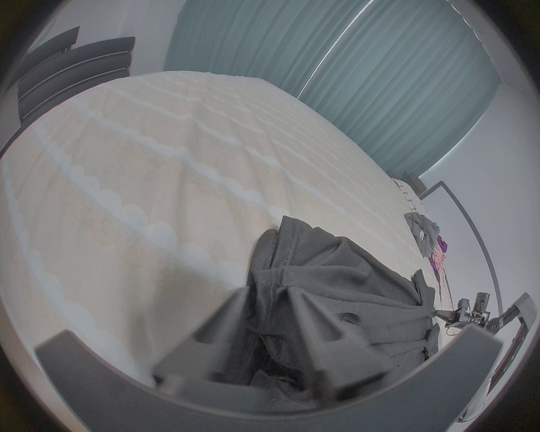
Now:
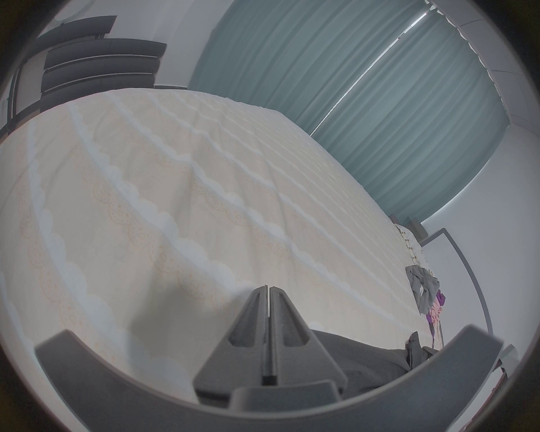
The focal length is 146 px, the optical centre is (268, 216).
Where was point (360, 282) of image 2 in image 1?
[354, 211]
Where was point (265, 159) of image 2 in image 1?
[254, 116]
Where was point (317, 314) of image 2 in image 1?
[316, 224]
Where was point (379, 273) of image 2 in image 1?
[374, 209]
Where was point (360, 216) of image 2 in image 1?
[351, 164]
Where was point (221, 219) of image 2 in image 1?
[225, 154]
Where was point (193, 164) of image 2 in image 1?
[194, 121]
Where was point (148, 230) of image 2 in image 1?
[170, 161]
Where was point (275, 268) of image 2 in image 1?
[273, 186]
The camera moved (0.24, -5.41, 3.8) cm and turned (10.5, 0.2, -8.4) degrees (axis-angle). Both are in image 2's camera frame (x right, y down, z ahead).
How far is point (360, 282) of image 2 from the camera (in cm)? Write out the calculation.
Match in image 1: (354, 211)
Lens distortion: too large to triangulate
Depth by eye: about 21.6 cm
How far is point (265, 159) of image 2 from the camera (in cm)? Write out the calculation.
Match in image 1: (254, 116)
Lens distortion: too large to triangulate
Depth by eye: about 27.5 cm
